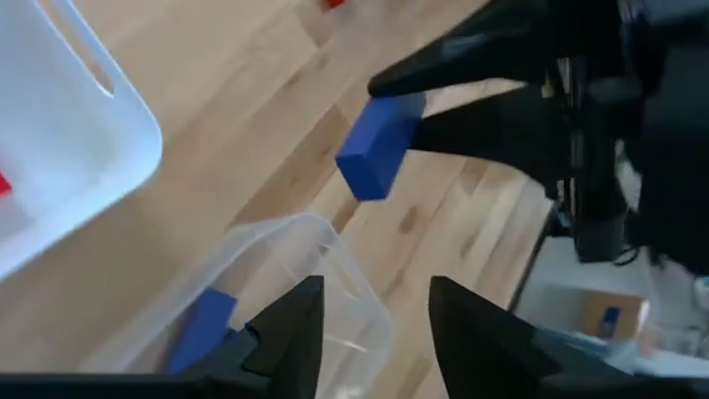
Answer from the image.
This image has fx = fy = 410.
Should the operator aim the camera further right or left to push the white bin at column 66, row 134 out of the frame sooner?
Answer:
right
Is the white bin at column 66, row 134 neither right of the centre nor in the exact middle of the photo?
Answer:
yes
